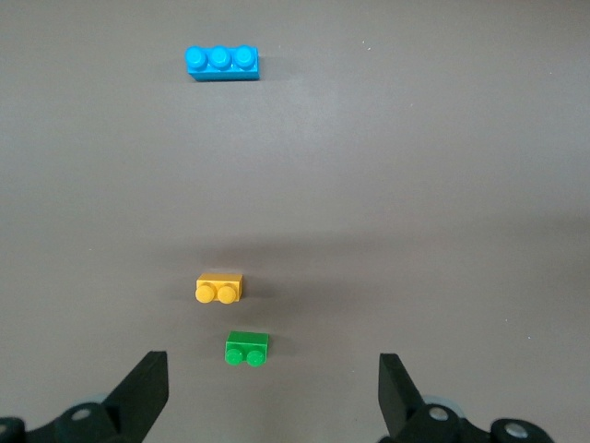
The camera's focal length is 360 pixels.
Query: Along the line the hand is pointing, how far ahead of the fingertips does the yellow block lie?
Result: 345 mm
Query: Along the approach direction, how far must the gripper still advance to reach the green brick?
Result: 360 mm
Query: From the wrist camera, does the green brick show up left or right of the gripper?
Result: left
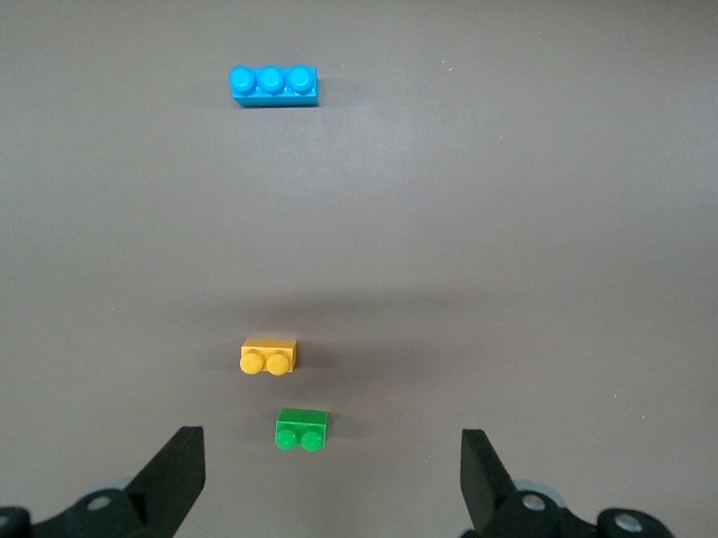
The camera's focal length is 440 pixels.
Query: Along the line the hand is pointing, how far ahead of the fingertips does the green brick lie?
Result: 362 mm
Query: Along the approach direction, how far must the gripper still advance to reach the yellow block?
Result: 348 mm
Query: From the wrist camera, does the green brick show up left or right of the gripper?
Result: left
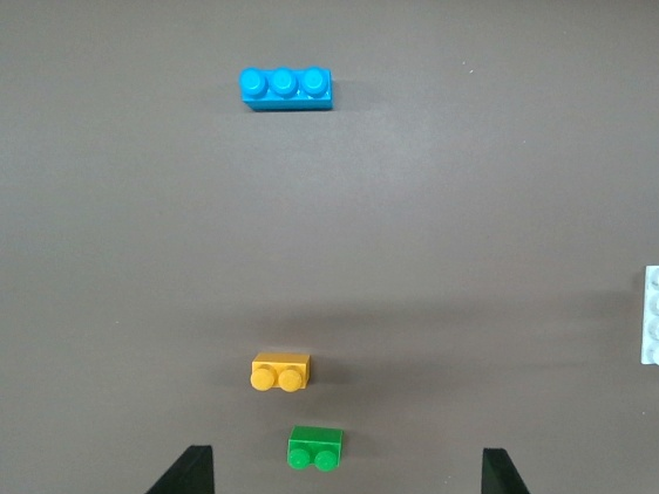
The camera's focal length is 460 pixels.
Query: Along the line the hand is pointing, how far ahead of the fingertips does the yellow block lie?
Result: 349 mm
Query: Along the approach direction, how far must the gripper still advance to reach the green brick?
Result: 362 mm
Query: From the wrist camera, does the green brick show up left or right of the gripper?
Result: left
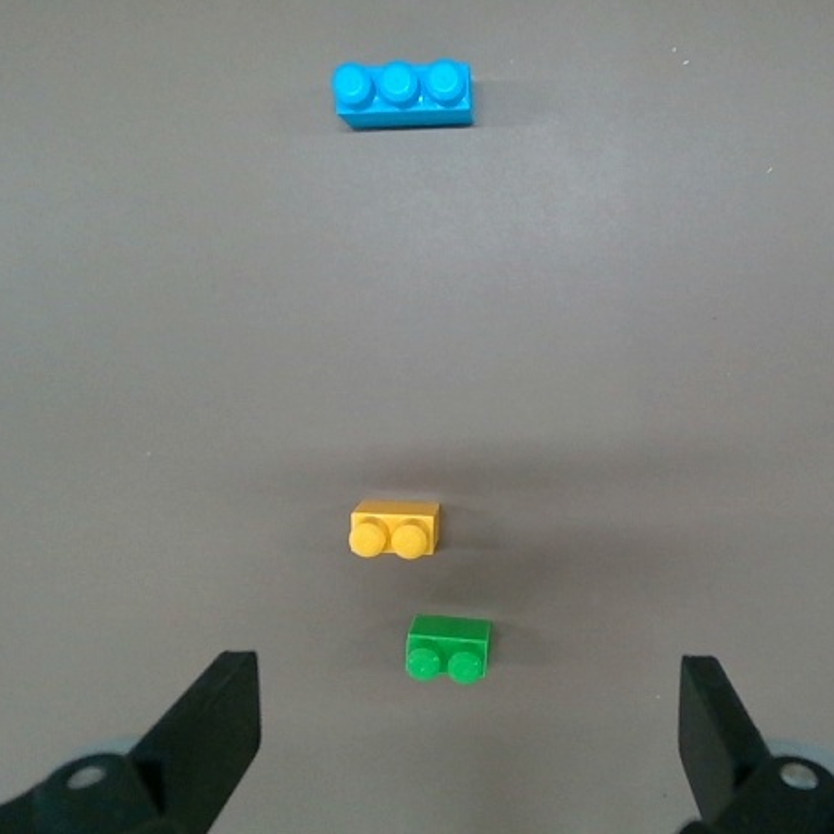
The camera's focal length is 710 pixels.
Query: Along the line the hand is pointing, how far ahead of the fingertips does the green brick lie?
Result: 367 mm
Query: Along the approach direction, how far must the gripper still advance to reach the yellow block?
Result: 364 mm
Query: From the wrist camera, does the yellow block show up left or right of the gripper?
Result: left
